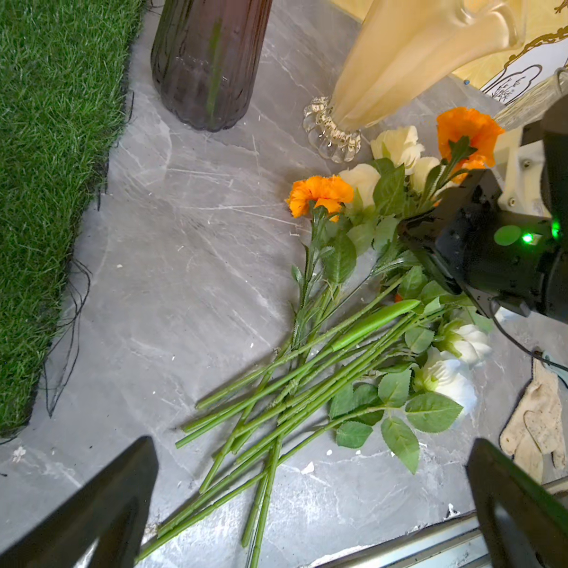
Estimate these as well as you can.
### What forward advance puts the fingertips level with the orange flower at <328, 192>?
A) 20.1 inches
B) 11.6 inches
B

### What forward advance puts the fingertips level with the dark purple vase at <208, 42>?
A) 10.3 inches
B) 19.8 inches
A

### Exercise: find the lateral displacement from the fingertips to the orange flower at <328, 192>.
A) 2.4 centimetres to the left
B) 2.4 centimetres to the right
B

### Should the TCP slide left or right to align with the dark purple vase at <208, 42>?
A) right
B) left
B

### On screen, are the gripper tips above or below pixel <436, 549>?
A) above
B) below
A

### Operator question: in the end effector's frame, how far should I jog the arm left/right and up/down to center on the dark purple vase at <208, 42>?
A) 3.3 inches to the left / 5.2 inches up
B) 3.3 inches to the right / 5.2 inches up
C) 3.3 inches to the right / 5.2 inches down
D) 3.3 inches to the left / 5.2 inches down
A

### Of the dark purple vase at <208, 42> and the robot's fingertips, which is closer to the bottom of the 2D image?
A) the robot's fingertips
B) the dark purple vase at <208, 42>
A

